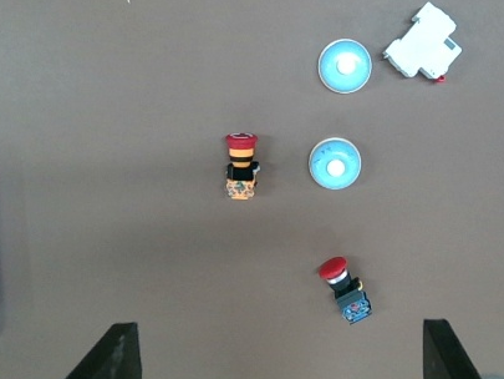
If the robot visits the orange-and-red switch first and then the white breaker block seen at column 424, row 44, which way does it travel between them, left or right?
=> right
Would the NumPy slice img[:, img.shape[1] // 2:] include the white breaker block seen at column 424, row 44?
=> yes
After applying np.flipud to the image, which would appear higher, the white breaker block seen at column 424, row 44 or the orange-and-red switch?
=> the orange-and-red switch
